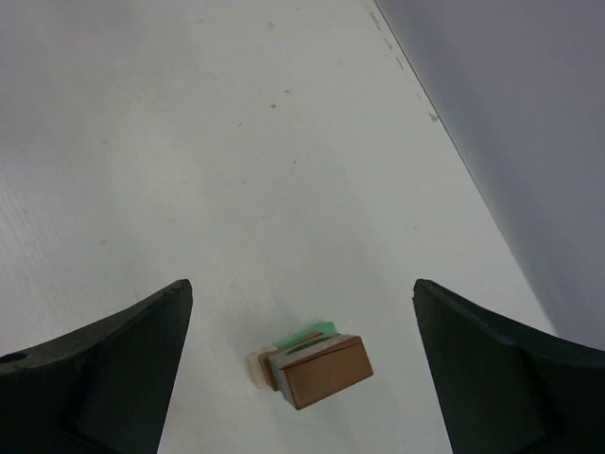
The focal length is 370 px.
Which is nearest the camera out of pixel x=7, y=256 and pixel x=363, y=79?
pixel x=7, y=256

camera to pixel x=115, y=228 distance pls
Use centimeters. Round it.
36

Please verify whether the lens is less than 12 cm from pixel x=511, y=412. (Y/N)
Y

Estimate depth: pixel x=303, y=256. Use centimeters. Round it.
40

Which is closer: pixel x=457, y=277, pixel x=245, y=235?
pixel x=245, y=235

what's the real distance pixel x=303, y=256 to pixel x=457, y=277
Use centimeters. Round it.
19

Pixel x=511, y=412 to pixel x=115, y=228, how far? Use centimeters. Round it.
36

